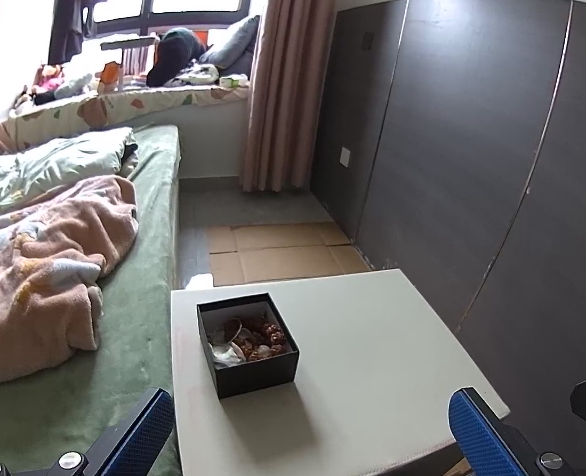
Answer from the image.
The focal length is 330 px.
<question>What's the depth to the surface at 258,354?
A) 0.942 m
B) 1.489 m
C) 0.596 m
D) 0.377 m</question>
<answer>D</answer>
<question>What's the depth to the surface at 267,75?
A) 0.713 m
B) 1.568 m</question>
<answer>B</answer>
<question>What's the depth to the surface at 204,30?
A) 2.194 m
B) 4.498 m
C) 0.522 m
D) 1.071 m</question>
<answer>A</answer>
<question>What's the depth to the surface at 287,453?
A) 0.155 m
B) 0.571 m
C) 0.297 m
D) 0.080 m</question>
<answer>C</answer>
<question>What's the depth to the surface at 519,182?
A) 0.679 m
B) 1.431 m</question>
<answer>A</answer>
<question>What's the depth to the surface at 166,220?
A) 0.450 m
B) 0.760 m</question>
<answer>B</answer>
